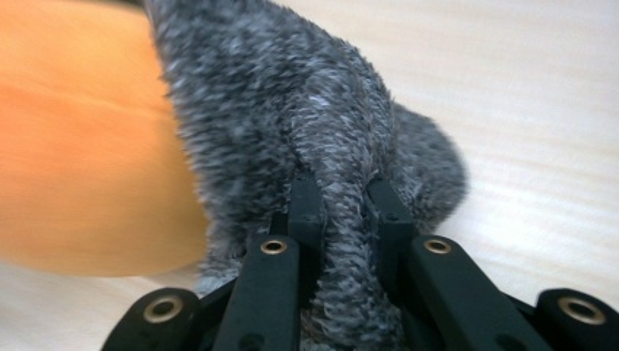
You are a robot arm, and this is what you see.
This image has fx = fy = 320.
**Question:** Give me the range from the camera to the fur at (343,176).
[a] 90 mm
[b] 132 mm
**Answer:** a

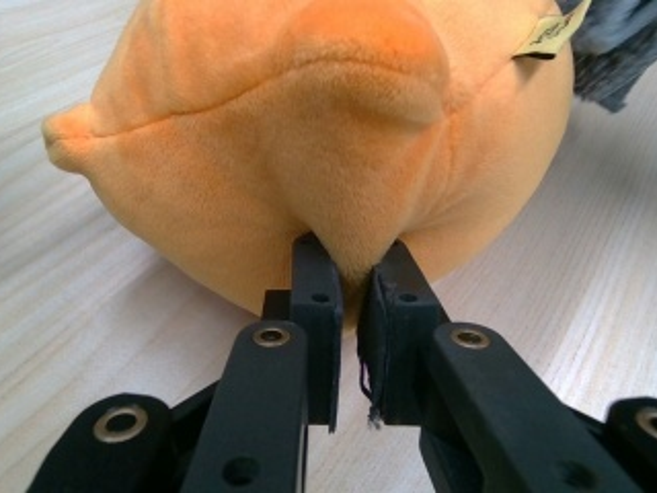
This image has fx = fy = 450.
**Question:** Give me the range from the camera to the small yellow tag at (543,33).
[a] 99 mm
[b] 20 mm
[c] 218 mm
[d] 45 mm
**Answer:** a

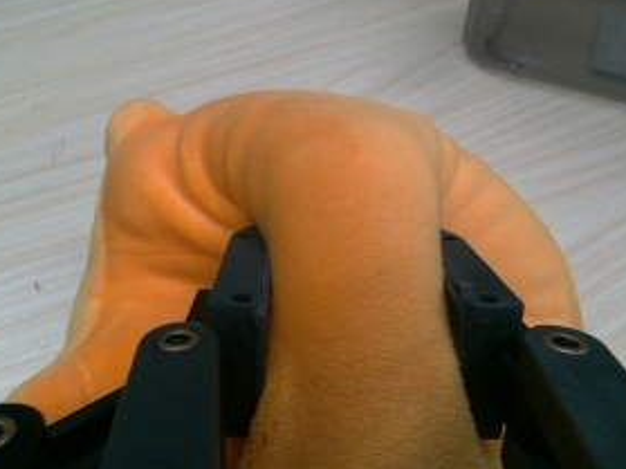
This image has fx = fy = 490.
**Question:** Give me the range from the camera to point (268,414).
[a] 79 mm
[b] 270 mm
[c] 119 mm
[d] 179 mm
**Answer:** a

